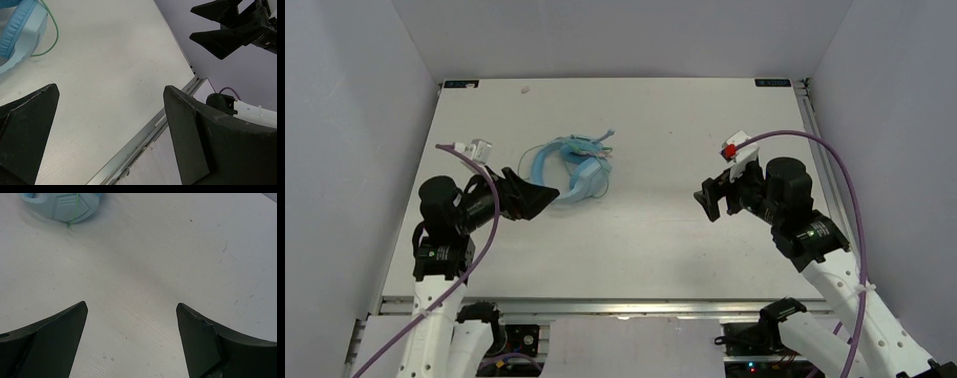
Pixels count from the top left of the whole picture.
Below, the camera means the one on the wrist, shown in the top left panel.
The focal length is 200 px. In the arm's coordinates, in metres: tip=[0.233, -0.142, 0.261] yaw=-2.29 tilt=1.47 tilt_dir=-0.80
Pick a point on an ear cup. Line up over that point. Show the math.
Ear cup: at (17, 32)
Where the gripper would land: (17, 140)
Gap right in the picture ≈ -0.061 m
Gap up in the picture ≈ 0.132 m
Picture right, in the arm's axes = (cos(yaw), sin(yaw)) = (cos(-2.29), sin(-2.29)) = (-0.659, -0.752)
Picture up, in the arm's axes = (-sin(yaw), cos(yaw)) = (0.752, -0.659)
Move = gap right * picture right + gap up * picture up = -0.061 * (-0.659, -0.752) + 0.132 * (0.752, -0.659) = (0.139, -0.041) m
New position = tip + move = (0.233, -0.142) + (0.139, -0.041) = (0.372, -0.183) m
Distance to move = sqrt(0.139^2 + (-0.041)^2) = 0.145 m
Already lined up (within 0.02 m)? 0.145 >= 0.02, so no
